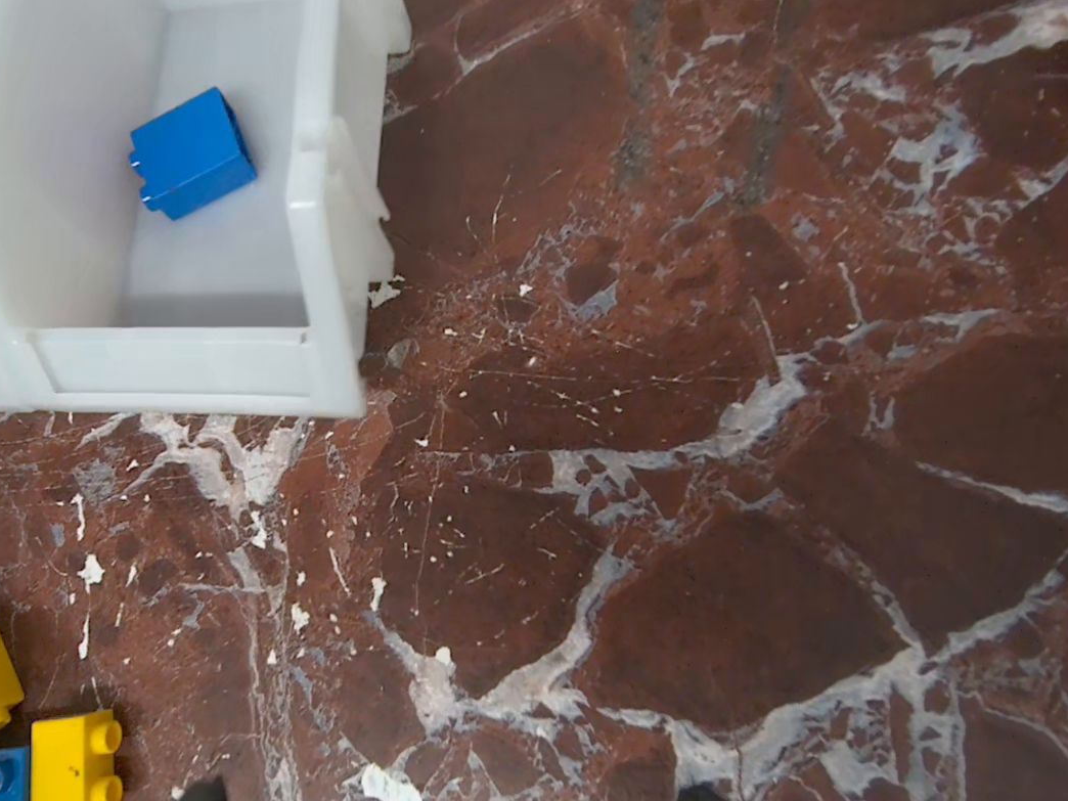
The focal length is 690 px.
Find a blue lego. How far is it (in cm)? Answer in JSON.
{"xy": [189, 149], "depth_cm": 26.4}
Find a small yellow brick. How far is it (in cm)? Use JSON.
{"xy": [73, 785], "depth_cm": 22.2}
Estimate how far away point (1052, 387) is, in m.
0.205
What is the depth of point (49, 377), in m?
0.237
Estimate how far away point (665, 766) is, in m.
0.203
